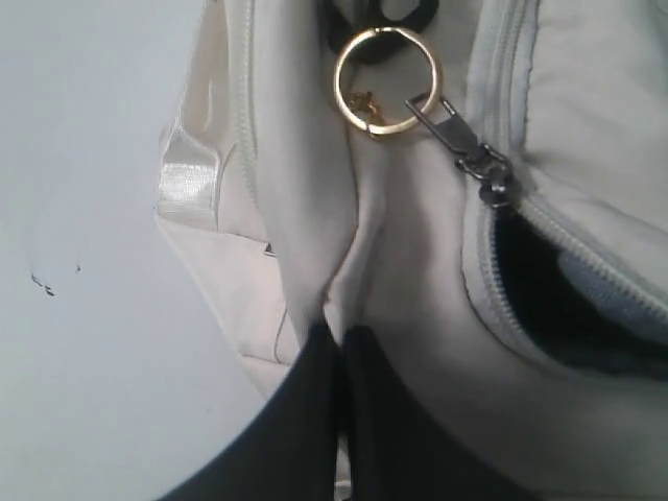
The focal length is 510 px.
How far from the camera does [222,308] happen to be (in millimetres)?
240

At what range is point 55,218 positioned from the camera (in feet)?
0.831

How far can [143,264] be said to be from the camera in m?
0.257

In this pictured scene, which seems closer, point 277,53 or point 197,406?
point 277,53

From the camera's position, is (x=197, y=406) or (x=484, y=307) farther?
(x=197, y=406)

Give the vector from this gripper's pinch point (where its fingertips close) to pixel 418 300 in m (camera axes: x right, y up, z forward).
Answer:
(0.020, 0.013, 0.012)

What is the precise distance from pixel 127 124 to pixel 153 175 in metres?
0.033

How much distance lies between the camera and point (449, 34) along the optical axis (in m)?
0.154

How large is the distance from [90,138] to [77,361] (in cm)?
11.4

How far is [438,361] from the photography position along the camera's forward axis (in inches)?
5.25

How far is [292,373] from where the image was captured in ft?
0.307

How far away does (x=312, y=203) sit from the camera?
0.112 m

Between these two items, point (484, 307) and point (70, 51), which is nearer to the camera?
point (484, 307)

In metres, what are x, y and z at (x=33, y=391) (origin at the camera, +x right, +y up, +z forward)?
(-0.130, -0.072, 0.227)

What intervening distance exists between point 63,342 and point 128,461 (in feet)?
0.200

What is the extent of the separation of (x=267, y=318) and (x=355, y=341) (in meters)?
0.124

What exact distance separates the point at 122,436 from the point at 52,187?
0.125 m

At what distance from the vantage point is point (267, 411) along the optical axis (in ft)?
0.267

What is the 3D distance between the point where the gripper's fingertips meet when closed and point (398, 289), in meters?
0.025

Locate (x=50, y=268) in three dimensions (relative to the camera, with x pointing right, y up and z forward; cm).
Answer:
(-13.3, -1.9, 24.5)

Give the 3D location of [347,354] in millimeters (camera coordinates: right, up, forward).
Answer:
(3, -25, 101)

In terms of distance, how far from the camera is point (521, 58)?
5.68 inches

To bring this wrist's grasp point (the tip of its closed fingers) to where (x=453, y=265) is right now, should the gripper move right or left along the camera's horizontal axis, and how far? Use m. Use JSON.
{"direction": "right", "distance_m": 0.029}

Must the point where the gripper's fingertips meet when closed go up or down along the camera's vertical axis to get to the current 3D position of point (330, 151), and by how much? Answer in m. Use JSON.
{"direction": "up", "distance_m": 0.050}
